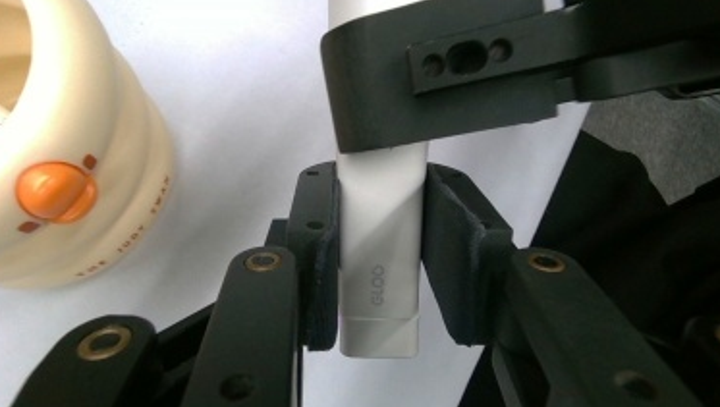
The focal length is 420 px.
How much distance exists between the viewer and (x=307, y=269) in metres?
0.077

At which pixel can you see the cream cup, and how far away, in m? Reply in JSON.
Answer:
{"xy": [37, 157], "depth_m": 0.103}

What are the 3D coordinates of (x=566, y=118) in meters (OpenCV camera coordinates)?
(0.124, -0.051, 0.253)

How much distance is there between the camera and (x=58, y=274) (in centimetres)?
15.7

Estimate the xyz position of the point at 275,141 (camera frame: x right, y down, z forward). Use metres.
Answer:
(-0.044, -0.032, 0.214)

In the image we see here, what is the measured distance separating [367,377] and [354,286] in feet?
0.366

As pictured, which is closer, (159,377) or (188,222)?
(159,377)

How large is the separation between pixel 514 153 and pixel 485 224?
17.7 cm

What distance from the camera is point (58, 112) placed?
10.6 cm

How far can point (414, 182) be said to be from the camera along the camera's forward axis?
0.318 feet

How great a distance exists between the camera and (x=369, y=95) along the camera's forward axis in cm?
7.4

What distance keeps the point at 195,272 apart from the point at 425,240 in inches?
5.10

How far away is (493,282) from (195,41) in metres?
0.205

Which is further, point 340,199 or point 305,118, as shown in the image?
point 305,118

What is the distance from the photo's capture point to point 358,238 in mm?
100

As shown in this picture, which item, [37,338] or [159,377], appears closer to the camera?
[159,377]

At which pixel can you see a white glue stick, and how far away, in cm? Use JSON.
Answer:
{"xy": [381, 244], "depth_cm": 10.0}

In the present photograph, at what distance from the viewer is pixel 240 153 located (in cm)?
20.9

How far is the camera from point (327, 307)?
81 mm
